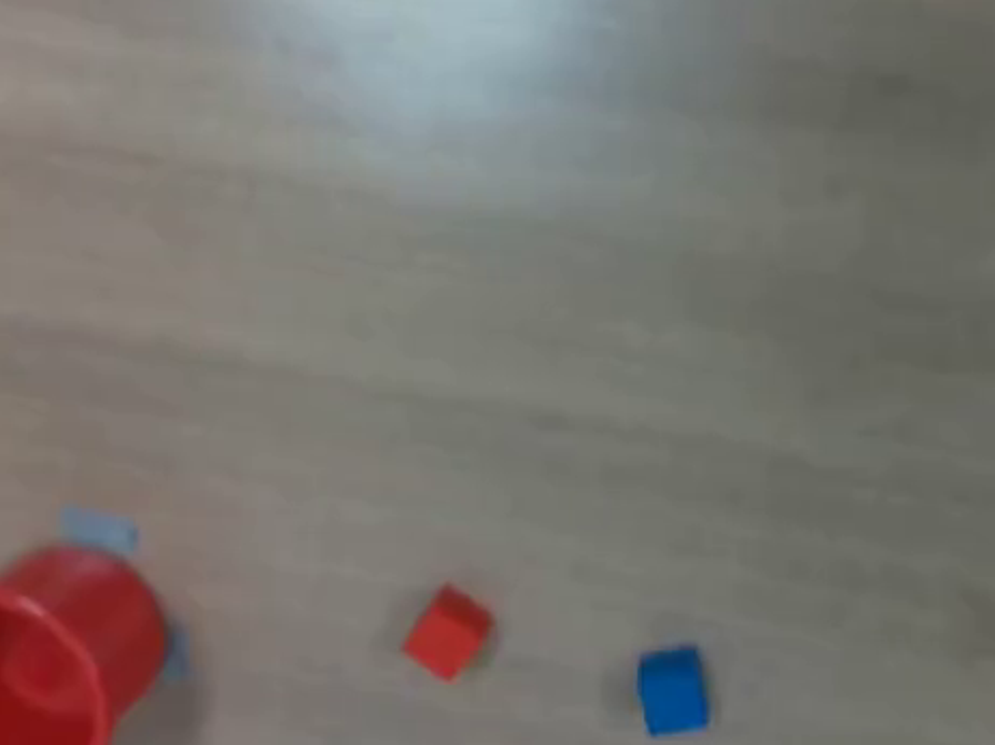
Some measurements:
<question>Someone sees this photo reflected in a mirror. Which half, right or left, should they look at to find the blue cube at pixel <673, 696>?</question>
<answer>Left</answer>
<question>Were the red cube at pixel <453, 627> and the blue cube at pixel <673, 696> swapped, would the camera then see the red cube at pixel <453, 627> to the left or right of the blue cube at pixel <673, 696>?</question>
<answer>Right</answer>
